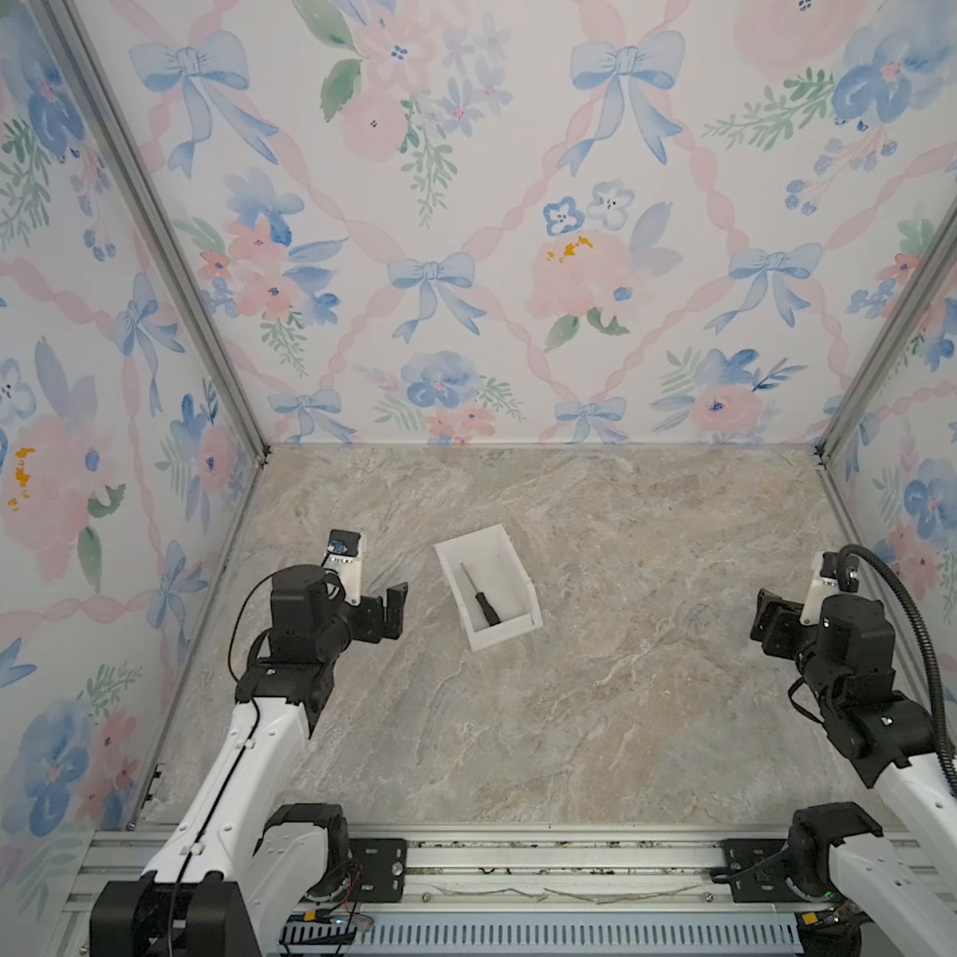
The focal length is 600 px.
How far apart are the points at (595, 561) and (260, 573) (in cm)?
59.0
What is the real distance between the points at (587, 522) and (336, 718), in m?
0.543
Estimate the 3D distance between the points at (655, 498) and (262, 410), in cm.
79.4
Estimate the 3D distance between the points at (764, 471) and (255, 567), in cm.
98.2
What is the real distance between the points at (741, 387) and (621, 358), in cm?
24.9
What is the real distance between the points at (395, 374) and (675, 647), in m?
0.700
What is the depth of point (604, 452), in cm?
122.5
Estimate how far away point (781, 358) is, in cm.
109.9
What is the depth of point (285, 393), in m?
1.160
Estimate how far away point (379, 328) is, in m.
1.055
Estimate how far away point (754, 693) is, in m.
0.907
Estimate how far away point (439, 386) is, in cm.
115.2
